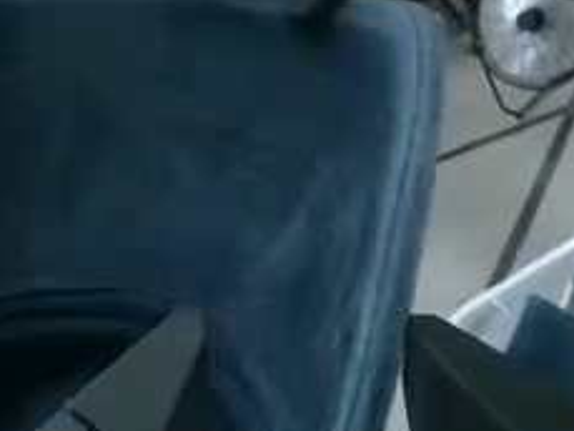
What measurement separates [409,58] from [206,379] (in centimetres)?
7.4

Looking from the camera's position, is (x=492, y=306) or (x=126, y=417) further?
(x=492, y=306)

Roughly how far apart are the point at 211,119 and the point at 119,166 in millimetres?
24

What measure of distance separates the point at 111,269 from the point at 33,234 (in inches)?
0.81

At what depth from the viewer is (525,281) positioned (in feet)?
1.95

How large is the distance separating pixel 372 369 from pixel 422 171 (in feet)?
0.11

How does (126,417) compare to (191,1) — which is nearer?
(126,417)

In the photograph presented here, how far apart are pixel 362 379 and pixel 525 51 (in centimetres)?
337.5

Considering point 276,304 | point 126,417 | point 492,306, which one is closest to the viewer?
point 126,417

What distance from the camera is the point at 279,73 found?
166 mm

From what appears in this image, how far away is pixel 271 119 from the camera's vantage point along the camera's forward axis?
16.5cm

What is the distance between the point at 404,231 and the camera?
0.12 metres

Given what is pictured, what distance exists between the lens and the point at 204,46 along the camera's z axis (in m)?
0.17

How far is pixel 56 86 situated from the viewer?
181 millimetres

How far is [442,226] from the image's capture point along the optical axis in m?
3.17

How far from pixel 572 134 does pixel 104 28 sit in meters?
3.06

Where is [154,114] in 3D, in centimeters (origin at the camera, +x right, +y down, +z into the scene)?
(-2.9, -2.2, 17.7)

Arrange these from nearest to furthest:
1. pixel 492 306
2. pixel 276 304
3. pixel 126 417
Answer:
pixel 126 417
pixel 276 304
pixel 492 306

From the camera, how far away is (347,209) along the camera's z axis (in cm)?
14.4

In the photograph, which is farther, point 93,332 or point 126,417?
point 93,332

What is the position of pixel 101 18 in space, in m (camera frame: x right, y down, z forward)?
(-0.042, -0.044, 0.180)

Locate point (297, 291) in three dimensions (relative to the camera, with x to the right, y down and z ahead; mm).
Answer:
(2, 14, 149)

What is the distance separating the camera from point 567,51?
10.584 feet
